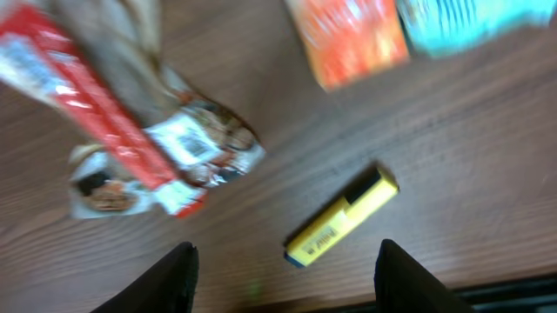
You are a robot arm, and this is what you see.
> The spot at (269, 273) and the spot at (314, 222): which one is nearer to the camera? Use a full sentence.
Of the spot at (269, 273) and the spot at (314, 222), nearest the camera position is the spot at (314, 222).
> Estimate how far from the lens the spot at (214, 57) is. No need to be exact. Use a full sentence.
The scene depth at the spot at (214, 57) is 7 inches.
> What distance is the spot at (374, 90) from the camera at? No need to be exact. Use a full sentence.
The spot at (374, 90) has a depth from the camera of 7 inches.
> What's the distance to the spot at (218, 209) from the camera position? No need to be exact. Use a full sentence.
Seen from the camera, the spot at (218, 209) lies at a depth of 10 inches.
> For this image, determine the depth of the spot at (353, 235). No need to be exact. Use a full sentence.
Judging by eye, the spot at (353, 235) is 10 inches from the camera.
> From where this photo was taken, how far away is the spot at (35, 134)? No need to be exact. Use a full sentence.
The picture puts the spot at (35, 134) at a depth of 9 inches.
